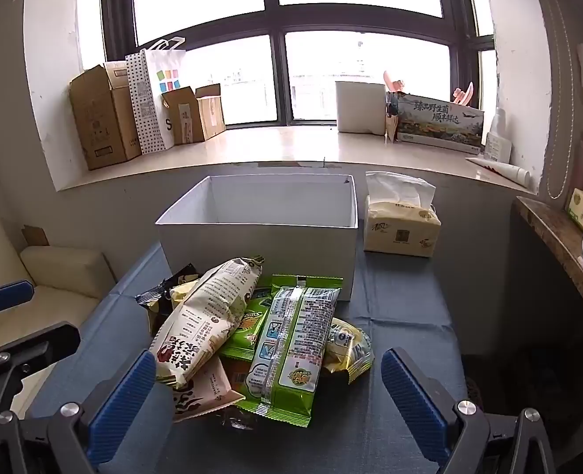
[request] How far away from the viewer does pixel x=407, y=278 sit? Reply in plain English.
[reply] The range from the camera to pixel x=407, y=278 is 41.8 centimetres.
[request] Check whether the distance from the camera to pixel x=188, y=440 is below 9 centimetres. Answer yes or no.
[reply] No.
[request] Tell me how far into the scene pixel x=199, y=72 sits, measured from the camera. Reply in plain English.
[reply] As far as I can tell, pixel x=199, y=72 is 97.5 centimetres from the camera.
[request] I want the one farther from the camera, pixel x=394, y=417 or pixel x=200, y=82. Reply in plain English.
[reply] Of the pair pixel x=394, y=417 and pixel x=200, y=82, the one farther out is pixel x=200, y=82.
[request] Pixel x=449, y=152 is how far from the camera? Reply in plain English.
[reply] Pixel x=449, y=152 appears at a camera distance of 69.3 centimetres.
[request] Please tell me the depth of pixel x=492, y=311 as seen from the camera. Reply in plain English.
[reply] Pixel x=492, y=311 is at a depth of 64.6 centimetres.
[request] distance between pixel x=199, y=72 and pixel x=407, y=278? Reply in plain English.
[reply] The straight-line distance between pixel x=199, y=72 and pixel x=407, y=278 is 112.6 centimetres.
